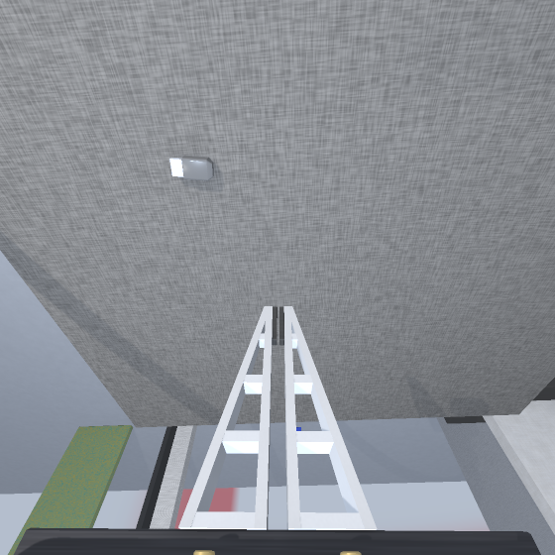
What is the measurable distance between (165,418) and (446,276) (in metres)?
0.78

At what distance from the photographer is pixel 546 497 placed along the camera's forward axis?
3.088ft

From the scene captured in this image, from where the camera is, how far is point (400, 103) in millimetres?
319

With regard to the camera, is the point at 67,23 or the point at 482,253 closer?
the point at 67,23

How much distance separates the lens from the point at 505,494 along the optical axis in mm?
1458

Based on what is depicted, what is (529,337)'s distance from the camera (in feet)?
1.86

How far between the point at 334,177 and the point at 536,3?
9.70 inches

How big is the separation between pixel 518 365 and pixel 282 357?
0.54 meters

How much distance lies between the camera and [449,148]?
34.8 cm

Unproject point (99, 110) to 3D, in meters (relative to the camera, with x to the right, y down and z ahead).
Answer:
(-0.209, -0.197, 0.321)

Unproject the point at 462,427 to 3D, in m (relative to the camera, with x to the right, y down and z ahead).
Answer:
(1.224, 0.994, 1.803)

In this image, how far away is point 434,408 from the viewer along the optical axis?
73.5 centimetres

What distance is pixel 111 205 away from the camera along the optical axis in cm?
39.0

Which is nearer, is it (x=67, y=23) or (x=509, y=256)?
(x=67, y=23)

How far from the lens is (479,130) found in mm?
336

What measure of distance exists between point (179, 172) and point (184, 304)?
245 mm

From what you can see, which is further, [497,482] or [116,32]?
[497,482]
